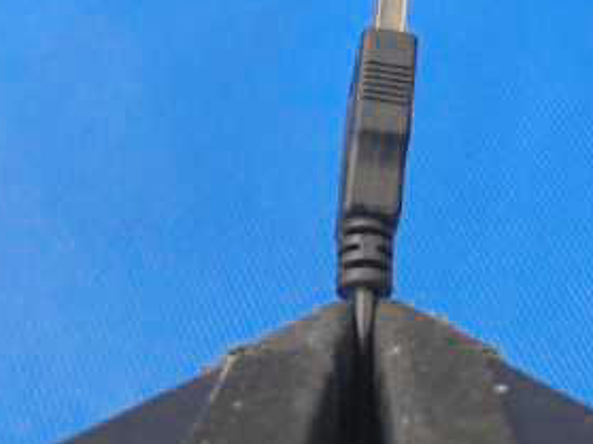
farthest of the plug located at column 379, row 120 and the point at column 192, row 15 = The point at column 192, row 15
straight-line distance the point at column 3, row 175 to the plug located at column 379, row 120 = 5.3 inches
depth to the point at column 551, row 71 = 11.5 inches
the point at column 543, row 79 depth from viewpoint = 11.4 inches
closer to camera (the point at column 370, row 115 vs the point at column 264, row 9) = The point at column 370, row 115
